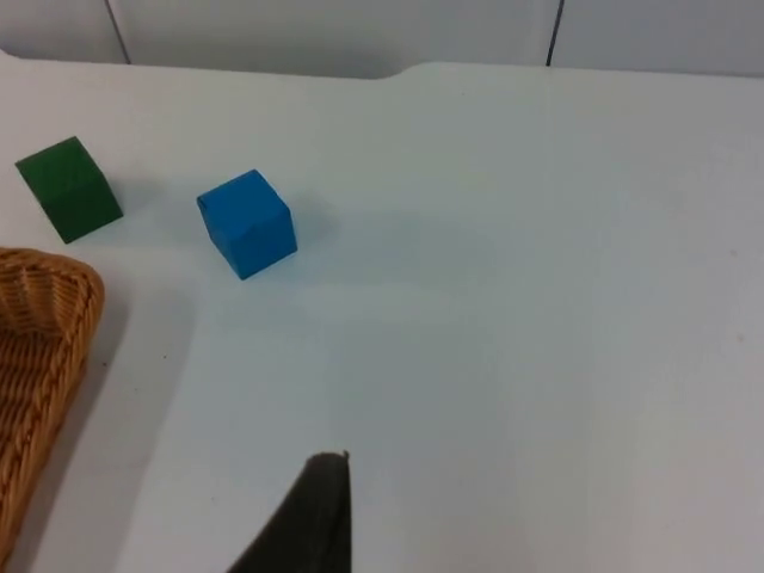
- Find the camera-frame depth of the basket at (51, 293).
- I'd say 48.4 centimeters.
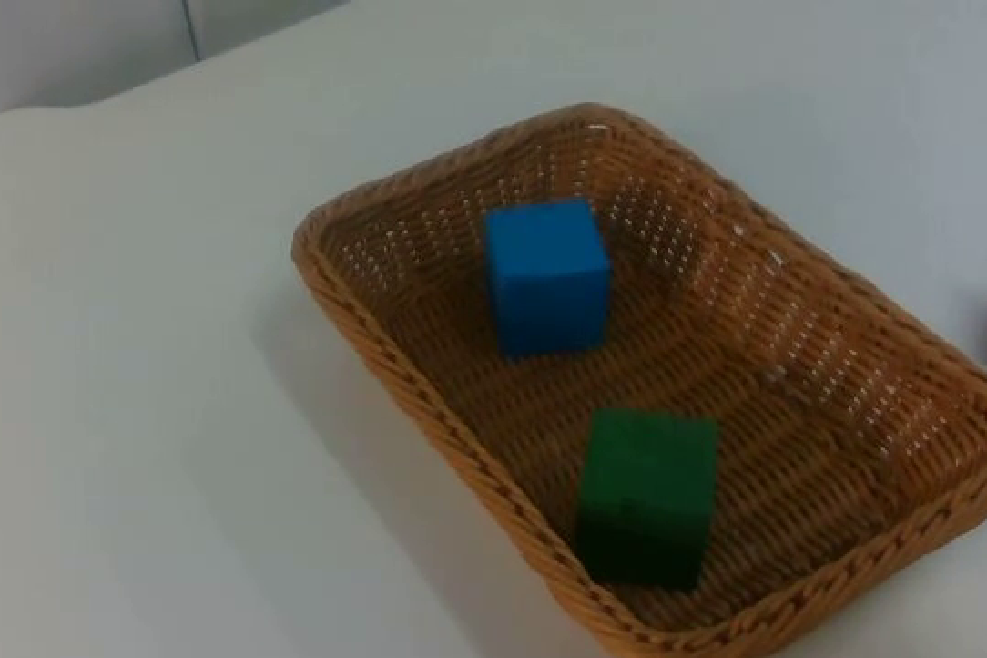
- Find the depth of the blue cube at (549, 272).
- I'd say 49.8 centimeters.
